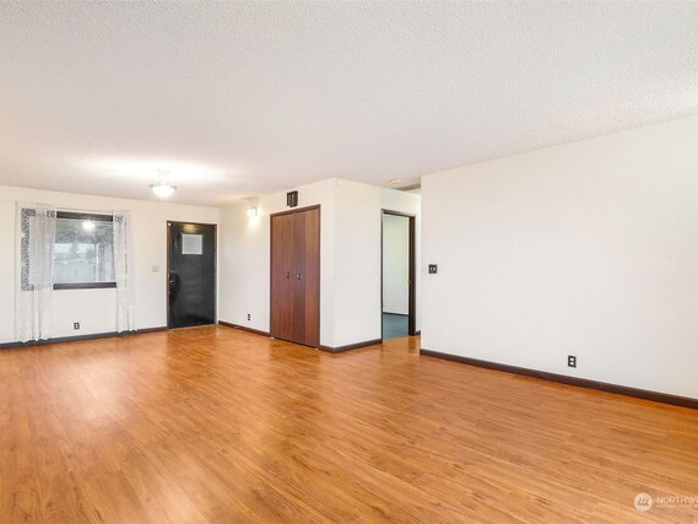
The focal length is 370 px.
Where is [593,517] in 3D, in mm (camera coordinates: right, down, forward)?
(1209, 1267, 1916)

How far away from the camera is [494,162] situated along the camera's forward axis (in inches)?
177

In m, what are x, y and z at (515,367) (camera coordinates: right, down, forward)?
(1.88, 1.19, 4.33)

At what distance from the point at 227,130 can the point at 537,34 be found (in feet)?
8.10

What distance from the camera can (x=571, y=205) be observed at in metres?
3.95

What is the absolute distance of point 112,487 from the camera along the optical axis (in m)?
2.05

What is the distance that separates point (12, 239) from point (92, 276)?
1199 millimetres

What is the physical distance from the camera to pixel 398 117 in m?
3.13

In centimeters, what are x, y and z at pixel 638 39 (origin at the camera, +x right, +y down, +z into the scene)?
(161, -124, 216)

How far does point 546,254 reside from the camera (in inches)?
162

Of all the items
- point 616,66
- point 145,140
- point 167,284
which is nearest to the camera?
point 616,66

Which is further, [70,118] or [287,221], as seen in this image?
[287,221]

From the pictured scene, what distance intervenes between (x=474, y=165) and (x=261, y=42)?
10.9 ft

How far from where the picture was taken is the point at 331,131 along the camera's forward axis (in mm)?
3441

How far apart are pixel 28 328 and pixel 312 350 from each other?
4.41 metres

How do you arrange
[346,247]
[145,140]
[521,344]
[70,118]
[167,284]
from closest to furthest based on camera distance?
[70,118] → [145,140] → [521,344] → [346,247] → [167,284]

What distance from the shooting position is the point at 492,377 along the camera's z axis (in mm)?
4218

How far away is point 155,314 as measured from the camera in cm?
696

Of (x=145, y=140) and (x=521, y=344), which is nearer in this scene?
(x=145, y=140)

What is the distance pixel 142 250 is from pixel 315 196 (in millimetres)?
3645

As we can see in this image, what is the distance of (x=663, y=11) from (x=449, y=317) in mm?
3576

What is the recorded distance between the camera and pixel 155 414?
308cm

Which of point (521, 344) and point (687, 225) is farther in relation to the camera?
point (521, 344)
